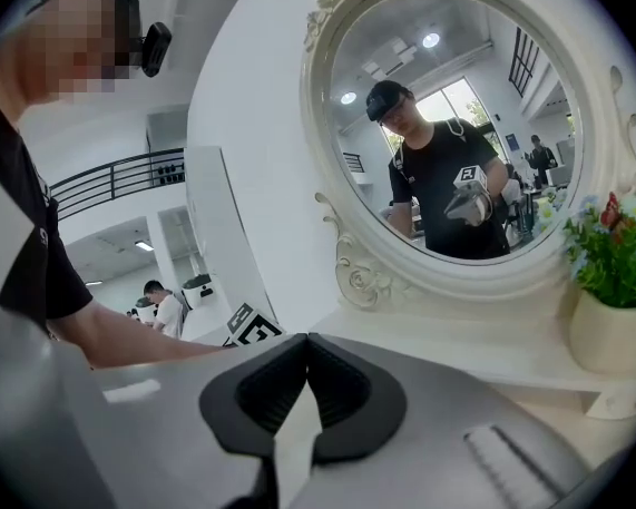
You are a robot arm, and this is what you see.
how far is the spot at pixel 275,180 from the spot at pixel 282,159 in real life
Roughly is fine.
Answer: About 4 inches.
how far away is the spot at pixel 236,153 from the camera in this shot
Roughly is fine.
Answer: About 30 inches.
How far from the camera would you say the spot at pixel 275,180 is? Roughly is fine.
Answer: About 22 inches.
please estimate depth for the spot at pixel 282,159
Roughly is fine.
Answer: About 19 inches.
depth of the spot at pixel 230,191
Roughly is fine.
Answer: About 39 inches.
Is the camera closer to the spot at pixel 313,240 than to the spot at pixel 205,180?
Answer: Yes.
